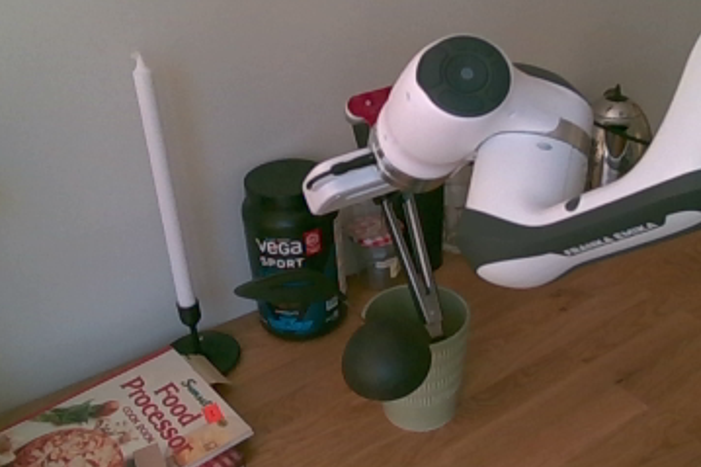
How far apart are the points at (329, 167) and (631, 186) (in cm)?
29.5
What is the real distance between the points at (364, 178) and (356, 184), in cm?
0.9
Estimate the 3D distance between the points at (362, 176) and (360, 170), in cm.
0.6
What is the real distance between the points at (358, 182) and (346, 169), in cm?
2.2
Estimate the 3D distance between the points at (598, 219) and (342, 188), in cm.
27.2
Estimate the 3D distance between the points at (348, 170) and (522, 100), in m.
0.191
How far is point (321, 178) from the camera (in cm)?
71.5
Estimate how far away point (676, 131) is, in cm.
49.8
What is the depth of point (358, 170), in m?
0.732
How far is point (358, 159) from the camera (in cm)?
71.6
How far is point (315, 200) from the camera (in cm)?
74.9
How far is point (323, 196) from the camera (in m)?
0.732
